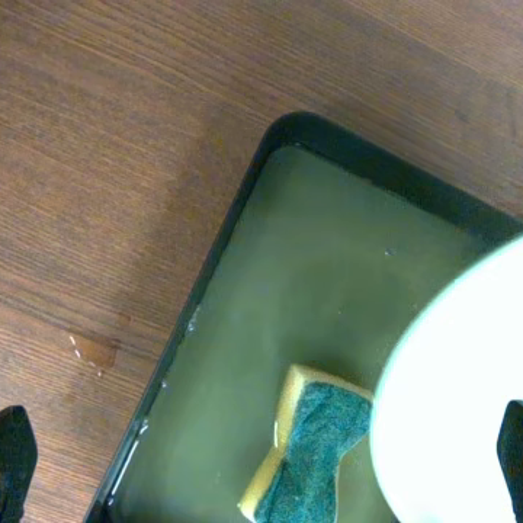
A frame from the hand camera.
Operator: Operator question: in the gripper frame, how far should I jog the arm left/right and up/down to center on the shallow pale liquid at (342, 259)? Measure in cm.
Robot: The sideways and vertical offset from the gripper's axis to the shallow pale liquid at (342, 259) is 4.6 centimetres to the right and 6.1 centimetres down.
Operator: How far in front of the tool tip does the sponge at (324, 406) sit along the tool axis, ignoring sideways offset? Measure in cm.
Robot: About 13.6 centimetres.
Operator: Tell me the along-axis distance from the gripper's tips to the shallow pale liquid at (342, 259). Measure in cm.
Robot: Looks like 20.6 centimetres.
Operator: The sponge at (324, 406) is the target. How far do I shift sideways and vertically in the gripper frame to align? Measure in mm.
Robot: In the gripper's own frame, pointing the fingers straight at the sponge at (324, 406) calls for a shift of 31 millimetres to the right and 121 millimetres down.
